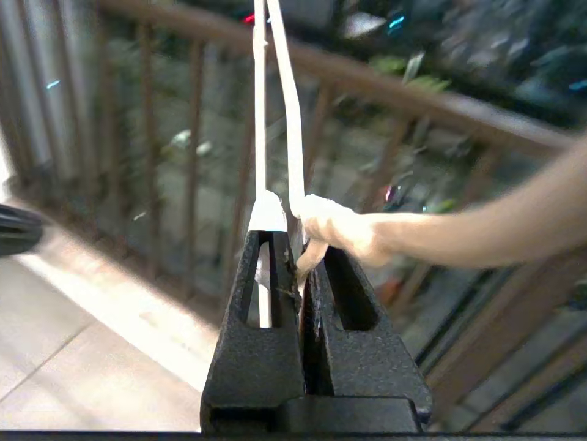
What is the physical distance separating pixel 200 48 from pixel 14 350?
1.20 m

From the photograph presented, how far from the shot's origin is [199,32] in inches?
26.24

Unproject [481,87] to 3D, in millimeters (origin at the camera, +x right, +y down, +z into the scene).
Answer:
(248, -178, 551)

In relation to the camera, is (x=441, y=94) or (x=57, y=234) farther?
(x=57, y=234)

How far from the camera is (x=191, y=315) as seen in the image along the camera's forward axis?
1.13 meters

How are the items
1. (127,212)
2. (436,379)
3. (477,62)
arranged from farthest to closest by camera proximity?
(127,212), (436,379), (477,62)

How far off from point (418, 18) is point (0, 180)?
146.6cm

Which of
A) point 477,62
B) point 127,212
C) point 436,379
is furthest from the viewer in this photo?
point 127,212

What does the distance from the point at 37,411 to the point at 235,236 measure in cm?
85.0

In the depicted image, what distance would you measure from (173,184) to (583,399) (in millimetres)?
912

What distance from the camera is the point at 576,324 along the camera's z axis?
2.089ft

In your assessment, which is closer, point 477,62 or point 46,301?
point 477,62

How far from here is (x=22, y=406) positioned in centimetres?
111.7

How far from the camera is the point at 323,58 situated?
0.58 meters

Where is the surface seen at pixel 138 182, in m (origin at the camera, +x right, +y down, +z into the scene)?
(-0.423, -0.103, 1.034)

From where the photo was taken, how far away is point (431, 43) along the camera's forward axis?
1.832 ft

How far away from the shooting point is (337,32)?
0.60 m

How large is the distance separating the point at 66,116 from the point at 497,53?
102.1 centimetres

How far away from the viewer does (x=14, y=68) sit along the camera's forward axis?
3.431 ft

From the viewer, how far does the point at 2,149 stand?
50.53 inches

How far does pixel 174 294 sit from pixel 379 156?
0.79 meters

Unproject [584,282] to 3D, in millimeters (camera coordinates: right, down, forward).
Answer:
(407, 88, 593)

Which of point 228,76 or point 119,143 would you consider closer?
point 228,76
